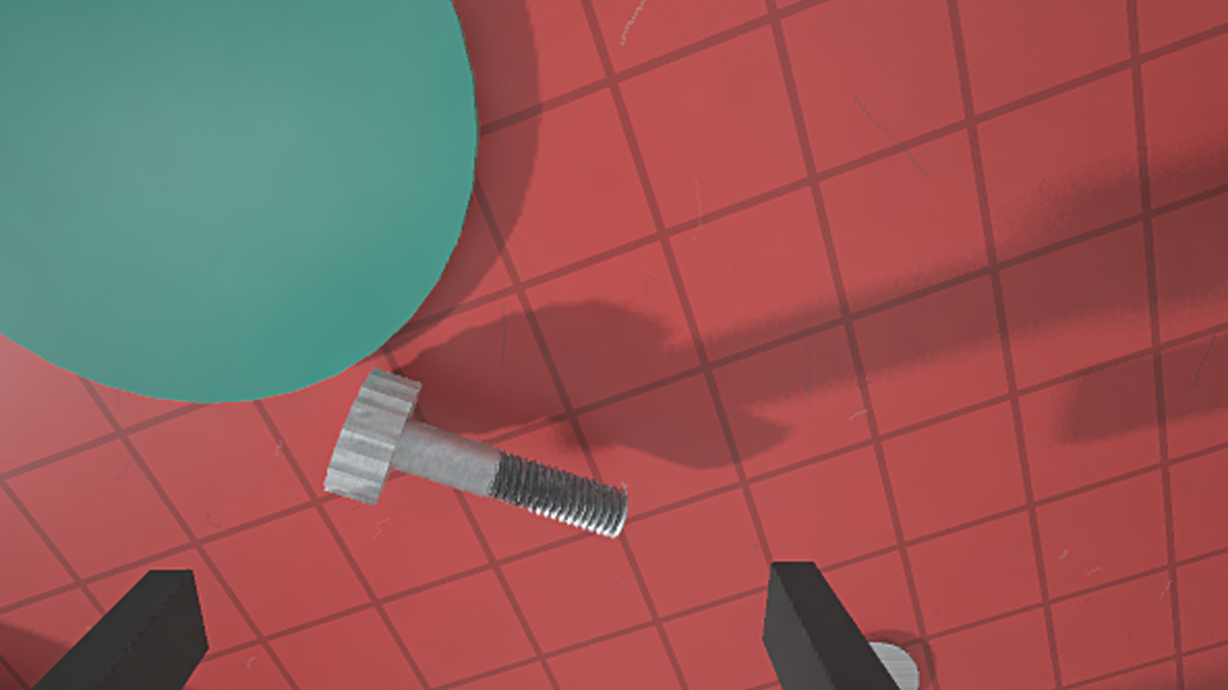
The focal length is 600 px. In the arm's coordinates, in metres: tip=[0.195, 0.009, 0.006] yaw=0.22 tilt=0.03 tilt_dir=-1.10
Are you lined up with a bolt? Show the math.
Bolt: at (456, 463)
Where the gripper would land: (500, 495)
Gap right in the image ≈ -0.005 m
Gap up in the image ≈ 0.015 m
Image right, in the arm's axes = (cos(yaw), sin(yaw)) = (cos(0.22), sin(0.22)) = (0.976, 0.218)
Image up, in the arm's axes = (-sin(yaw), cos(yaw)) = (-0.218, 0.976)
Move = gap right × image right + gap up × image up = -0.005 × (0.976, 0.218) + 0.015 × (-0.218, 0.976) = (-0.008, 0.014) m
Goal = tip + move = (0.195, 0.009) + (-0.008, 0.014) = (0.187, 0.023) m
Length of the move = √((-0.008)² + 0.014²) = 0.016 m
Lined up (within 0.02 m)? 0.016 < 0.02, so yes
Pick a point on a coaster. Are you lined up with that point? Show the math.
Coaster: at (174, 90)
Where the gripper would land: (500, 495)
Gap right in the image ≈ -0.041 m
Gap up in the image ≈ 0.069 m
Image right, in the arm's axes = (cos(yaw), sin(yaw)) = (cos(0.22), sin(0.22)) = (0.976, 0.218)
Image up, in the arm's axes = (-sin(yaw), cos(yaw)) = (-0.218, 0.976)
Move = gap right × image right + gap up × image up = -0.041 × (0.976, 0.218) + 0.069 × (-0.218, 0.976) = (-0.055, 0.058) m
Goal = tip + move = (0.195, 0.009) + (-0.055, 0.058) = (0.140, 0.067) m
Length of the move = √((-0.055)² + 0.058²) = 0.080 m
Lined up (within 0.02 m)? 0.080 ≥ 0.02, so no
